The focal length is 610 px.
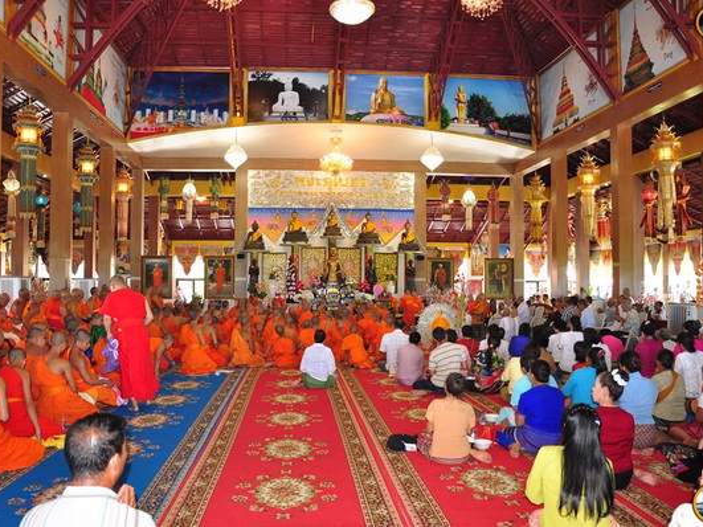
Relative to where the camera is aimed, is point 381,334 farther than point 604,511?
Yes

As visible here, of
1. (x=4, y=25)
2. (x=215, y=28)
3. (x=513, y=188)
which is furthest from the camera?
(x=513, y=188)

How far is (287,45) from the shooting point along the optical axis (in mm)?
16016

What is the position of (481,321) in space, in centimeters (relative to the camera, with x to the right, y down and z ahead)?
(319, 142, 1507)

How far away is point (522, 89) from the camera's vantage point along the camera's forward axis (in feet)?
56.6

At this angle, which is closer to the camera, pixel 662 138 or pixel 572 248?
pixel 662 138

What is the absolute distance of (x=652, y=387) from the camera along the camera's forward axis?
16.6 feet

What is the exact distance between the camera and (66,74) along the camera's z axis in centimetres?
1156

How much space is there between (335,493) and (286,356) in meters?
5.31

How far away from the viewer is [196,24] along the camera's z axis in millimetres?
15383

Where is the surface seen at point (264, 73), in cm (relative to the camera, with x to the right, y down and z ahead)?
(-241, -523, 1675)

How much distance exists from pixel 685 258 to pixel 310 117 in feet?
42.1

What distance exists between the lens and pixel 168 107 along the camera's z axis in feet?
54.0

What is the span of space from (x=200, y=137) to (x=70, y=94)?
522 cm

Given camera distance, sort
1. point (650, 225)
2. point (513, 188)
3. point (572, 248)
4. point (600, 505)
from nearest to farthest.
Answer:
point (600, 505) → point (650, 225) → point (513, 188) → point (572, 248)

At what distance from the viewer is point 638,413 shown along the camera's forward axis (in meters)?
5.04

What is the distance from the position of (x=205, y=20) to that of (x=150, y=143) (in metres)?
3.66

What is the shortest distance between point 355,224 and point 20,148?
11.2 metres

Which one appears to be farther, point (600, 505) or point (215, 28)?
point (215, 28)

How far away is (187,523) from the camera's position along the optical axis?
138 inches

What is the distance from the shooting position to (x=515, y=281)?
18341 millimetres

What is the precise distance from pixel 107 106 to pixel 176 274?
51.3 feet

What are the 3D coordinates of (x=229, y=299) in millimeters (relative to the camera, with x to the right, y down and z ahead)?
(-3691, 1103, 18380)
